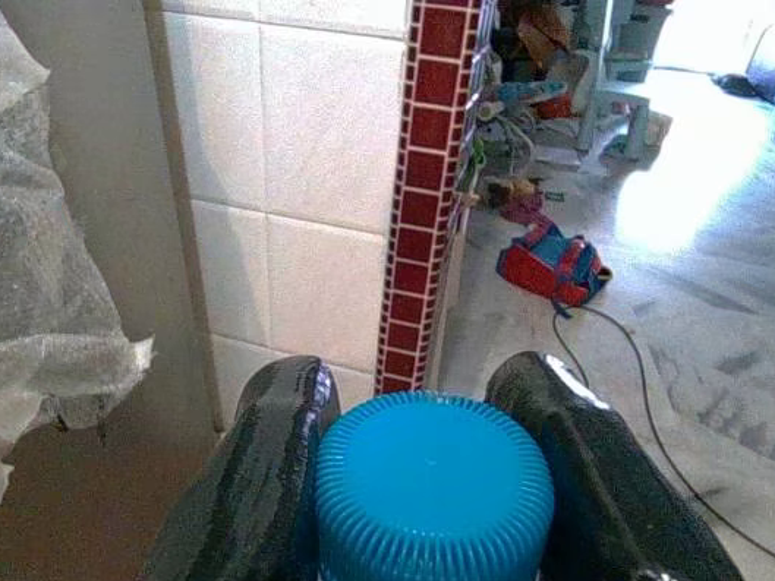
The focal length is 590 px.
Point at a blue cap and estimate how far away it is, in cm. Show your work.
Position in the image: (435, 504)
Edges: (318, 518), (550, 518)
Apparent size = 550 - 318 = 232 px
True size ≈ 2.6 cm
Depth = focal length · true size / apparent size = 590 · 2.6 / 232 = 6.6 cm
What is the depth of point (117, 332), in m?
0.565
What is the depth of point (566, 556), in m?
0.066
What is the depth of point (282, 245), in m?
0.838
